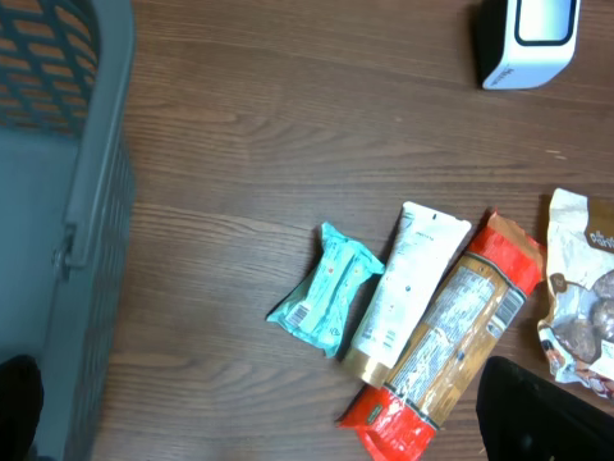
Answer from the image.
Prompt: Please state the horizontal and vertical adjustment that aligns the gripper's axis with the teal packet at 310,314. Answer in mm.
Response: 59 millimetres to the right, then 200 millimetres down.

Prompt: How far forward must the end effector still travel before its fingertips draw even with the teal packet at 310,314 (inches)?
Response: ~11.3 inches.

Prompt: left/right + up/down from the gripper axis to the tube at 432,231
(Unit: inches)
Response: 7.9 inches to the right, then 5.2 inches down.

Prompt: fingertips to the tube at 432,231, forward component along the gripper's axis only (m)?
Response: ~0.349 metres.

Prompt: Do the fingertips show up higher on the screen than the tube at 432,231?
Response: No.

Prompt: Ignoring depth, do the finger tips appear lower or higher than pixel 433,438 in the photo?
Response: Higher.

